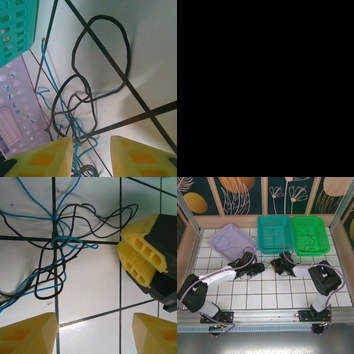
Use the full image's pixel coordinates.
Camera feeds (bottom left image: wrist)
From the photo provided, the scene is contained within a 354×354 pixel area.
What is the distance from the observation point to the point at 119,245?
19.4 centimetres

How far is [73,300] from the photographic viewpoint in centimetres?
17.9

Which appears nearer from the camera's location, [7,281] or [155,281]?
[7,281]

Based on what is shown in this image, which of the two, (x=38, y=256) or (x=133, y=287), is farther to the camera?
(x=133, y=287)

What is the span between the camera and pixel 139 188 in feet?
0.755

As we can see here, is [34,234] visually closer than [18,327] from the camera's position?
No

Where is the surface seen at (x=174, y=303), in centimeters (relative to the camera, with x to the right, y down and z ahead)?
(9.8, 4.3, 16.1)

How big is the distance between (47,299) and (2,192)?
4.45 inches

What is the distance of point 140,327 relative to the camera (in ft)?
0.259

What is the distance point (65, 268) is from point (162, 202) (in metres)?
0.223

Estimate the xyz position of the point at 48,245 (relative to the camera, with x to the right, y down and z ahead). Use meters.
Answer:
(-0.044, -0.022, 0.160)

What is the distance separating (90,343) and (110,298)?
66 mm

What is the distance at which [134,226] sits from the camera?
0.153m

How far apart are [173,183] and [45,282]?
1.003 feet

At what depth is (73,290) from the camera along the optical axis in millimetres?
179

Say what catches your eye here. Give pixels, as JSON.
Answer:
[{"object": "cables", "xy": [54, 243]}]

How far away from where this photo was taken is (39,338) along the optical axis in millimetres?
68

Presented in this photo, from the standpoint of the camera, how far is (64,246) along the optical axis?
15.9 cm
